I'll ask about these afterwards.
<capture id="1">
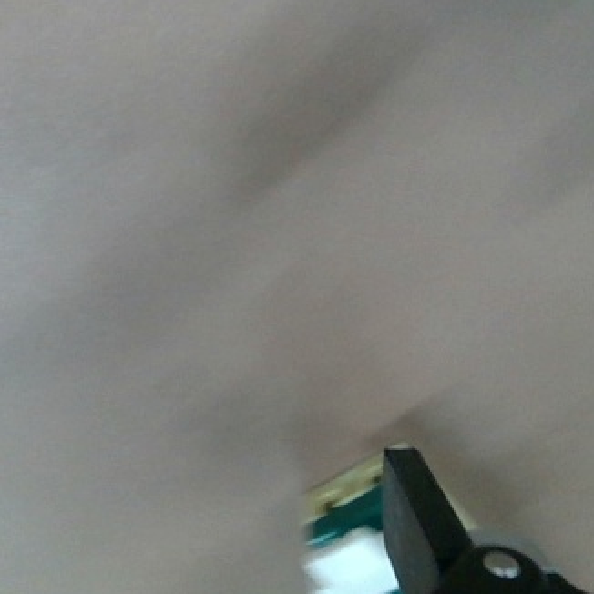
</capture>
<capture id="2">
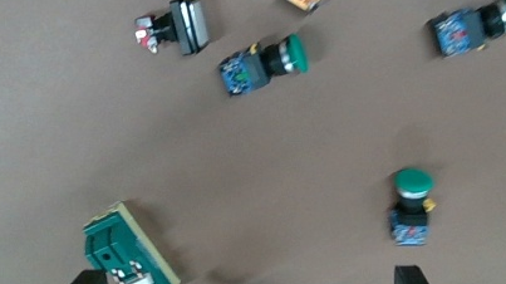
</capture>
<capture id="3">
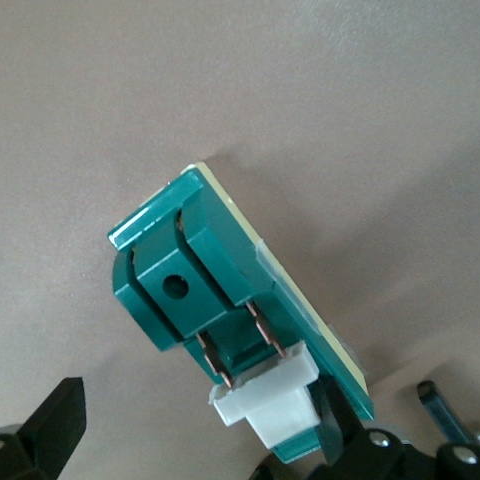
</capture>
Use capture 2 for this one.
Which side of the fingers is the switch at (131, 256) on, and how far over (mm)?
Left 144 millimeters.
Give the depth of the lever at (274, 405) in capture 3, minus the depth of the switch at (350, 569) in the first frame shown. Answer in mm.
-111 millimeters.
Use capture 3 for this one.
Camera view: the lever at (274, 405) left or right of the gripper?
Right.
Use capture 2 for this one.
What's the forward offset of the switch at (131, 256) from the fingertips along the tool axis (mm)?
323 millimeters.
